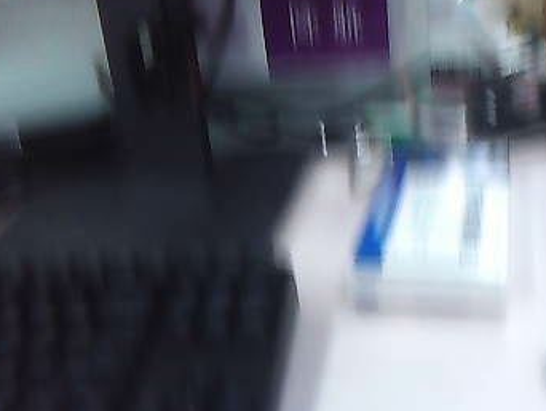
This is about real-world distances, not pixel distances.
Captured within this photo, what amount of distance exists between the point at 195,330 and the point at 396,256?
0.14m

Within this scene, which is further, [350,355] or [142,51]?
[142,51]

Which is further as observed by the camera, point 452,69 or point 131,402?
point 452,69

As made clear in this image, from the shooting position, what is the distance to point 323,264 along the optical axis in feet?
1.62

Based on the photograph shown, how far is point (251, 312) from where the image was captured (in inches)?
15.21

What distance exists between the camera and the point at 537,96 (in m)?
0.64

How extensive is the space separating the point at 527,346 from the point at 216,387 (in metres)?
0.17

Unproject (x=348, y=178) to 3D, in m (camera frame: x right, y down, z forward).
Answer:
(0.065, -0.023, 0.616)

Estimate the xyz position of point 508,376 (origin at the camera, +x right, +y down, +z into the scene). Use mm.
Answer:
(122, 88, 369)

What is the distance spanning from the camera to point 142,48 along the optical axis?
0.59 meters

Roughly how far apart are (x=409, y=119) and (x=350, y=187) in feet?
0.36

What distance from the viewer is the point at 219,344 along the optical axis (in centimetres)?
38.0

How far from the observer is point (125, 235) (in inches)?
21.56

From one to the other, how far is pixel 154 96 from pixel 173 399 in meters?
0.33

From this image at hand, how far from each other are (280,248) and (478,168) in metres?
0.17

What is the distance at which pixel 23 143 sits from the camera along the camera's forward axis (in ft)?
2.22

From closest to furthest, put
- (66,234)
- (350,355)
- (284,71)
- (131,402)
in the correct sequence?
(131,402), (350,355), (66,234), (284,71)

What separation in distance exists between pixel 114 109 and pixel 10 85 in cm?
13.2

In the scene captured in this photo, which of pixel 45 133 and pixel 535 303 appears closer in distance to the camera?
pixel 535 303

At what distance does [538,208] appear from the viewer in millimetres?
526

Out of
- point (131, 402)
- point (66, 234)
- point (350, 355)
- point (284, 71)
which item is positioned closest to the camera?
point (131, 402)

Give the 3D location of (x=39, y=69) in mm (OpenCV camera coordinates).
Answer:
(-216, -127, 692)

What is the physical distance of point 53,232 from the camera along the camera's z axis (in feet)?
1.86
